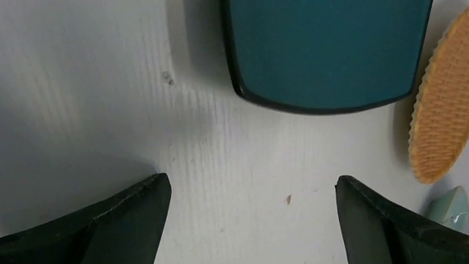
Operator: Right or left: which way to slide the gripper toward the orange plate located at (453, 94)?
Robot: Right.
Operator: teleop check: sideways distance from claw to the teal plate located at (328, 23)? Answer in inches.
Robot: 1.5 inches to the right.
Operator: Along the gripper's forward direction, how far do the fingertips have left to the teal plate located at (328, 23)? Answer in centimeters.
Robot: 7.3 centimeters.
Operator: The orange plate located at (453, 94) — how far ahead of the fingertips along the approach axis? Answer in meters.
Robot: 0.163 meters.
